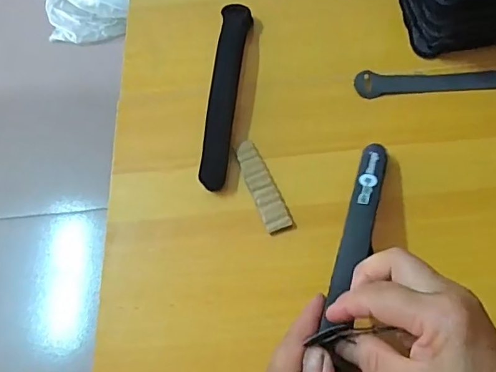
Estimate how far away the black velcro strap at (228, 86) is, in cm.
44.6
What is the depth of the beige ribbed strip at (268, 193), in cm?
40.2
